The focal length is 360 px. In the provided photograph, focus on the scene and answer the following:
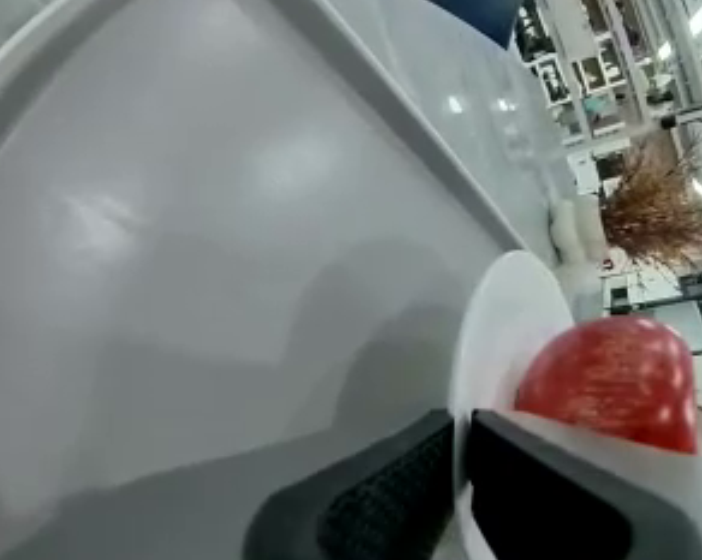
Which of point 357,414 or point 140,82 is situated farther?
point 357,414

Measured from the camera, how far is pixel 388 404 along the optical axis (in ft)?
0.584

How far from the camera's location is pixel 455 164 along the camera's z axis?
231mm

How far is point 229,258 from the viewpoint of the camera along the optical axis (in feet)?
0.433

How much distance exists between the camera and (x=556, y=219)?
47.8cm

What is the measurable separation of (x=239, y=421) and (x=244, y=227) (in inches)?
2.68

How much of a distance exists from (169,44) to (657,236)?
0.542 m

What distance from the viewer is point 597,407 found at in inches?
4.31

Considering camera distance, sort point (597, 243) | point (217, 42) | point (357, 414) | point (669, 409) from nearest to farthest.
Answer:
point (669, 409), point (217, 42), point (357, 414), point (597, 243)

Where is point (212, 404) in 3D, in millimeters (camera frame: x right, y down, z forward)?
(-46, 41, 121)

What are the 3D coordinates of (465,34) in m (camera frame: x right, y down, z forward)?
(0.131, -0.316, 0.387)

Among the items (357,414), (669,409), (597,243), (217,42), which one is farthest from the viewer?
(597,243)

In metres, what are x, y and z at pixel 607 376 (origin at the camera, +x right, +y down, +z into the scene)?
(0.090, 0.038, 0.109)

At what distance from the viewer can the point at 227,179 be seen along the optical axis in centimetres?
13.3

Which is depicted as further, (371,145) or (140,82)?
(371,145)

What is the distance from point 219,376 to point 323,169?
9.8cm

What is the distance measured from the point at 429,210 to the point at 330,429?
0.472 feet

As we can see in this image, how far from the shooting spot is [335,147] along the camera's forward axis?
174 millimetres

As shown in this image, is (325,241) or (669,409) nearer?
(669,409)

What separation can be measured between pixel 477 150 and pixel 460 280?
17.1cm

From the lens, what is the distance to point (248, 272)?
137mm

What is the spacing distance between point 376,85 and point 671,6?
109.69 inches

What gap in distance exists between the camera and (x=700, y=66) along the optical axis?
131.0 cm
